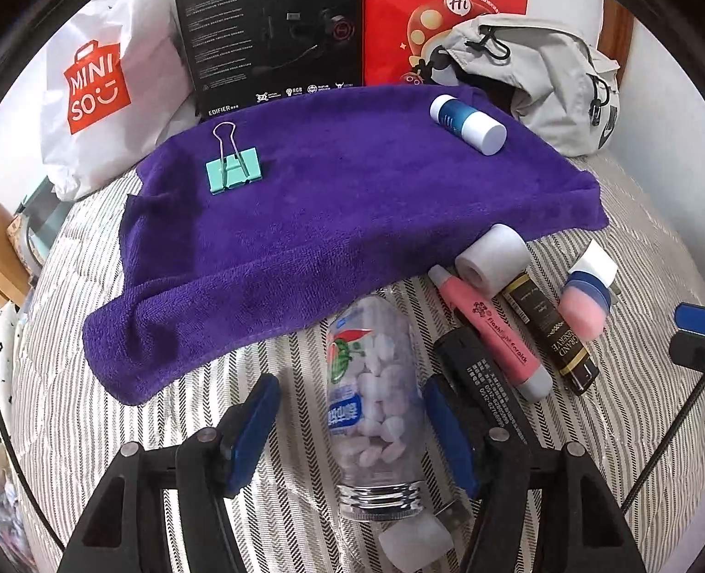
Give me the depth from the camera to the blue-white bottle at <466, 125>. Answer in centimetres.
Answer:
21.0 centimeters
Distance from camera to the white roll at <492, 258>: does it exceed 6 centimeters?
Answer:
yes
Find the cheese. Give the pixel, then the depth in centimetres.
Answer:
cheese not visible
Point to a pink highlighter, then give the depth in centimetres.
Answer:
<490, 327>, 12.1 centimeters
